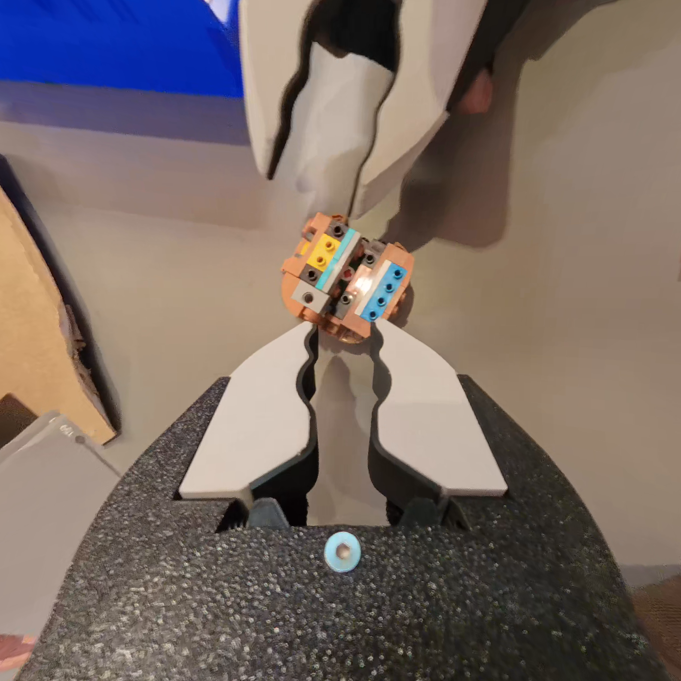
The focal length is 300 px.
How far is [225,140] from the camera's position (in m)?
0.218

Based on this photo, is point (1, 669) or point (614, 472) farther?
point (614, 472)

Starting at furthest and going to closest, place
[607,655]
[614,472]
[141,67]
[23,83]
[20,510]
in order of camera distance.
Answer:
[23,83], [141,67], [614,472], [20,510], [607,655]

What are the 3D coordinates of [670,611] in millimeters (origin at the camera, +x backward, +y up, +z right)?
(-129, -122, 148)

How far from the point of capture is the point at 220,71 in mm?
195

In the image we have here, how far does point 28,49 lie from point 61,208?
9.8 cm

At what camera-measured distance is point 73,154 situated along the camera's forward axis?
23.6cm

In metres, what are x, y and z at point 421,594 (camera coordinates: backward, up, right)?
(-0.044, -0.038, 0.012)

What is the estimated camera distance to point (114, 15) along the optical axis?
16.9 centimetres

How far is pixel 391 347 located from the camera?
0.107m

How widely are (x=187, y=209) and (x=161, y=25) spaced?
0.093 m

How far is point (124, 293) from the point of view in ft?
0.723

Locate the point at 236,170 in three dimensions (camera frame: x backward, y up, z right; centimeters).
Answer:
(-21.4, 11.8, -7.2)

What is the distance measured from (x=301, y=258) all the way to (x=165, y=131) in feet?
0.577

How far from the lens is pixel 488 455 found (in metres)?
0.068

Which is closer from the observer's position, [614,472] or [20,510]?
[20,510]

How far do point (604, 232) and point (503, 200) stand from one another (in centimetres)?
6.0

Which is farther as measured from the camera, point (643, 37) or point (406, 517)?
point (643, 37)

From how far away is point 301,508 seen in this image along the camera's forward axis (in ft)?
0.614

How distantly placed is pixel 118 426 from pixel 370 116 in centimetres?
27.2

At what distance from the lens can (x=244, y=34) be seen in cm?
11.3

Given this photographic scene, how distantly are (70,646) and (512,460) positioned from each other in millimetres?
83

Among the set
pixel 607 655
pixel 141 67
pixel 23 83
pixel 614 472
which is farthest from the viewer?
pixel 23 83
